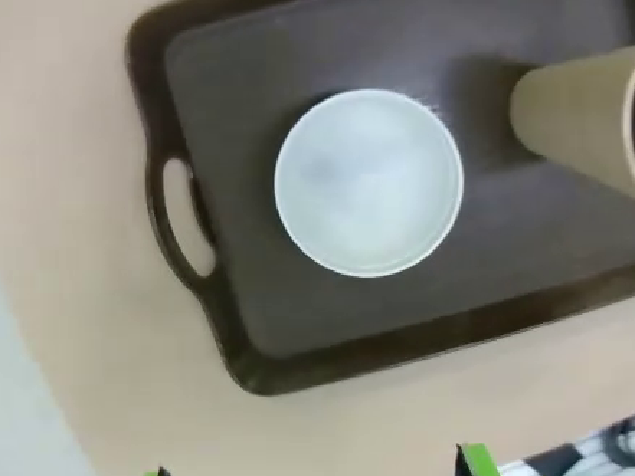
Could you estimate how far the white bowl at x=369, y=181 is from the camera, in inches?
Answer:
Approx. 13.7 inches.
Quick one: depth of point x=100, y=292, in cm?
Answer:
Approx. 35.6 centimeters.
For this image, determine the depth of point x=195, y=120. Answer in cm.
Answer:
Approx. 33.8 centimeters.
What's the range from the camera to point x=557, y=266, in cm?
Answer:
Approx. 41.0 centimeters.
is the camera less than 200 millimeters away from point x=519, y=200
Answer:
Nope.
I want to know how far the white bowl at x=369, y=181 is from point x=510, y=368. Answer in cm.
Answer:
Approx. 22.5 centimeters.
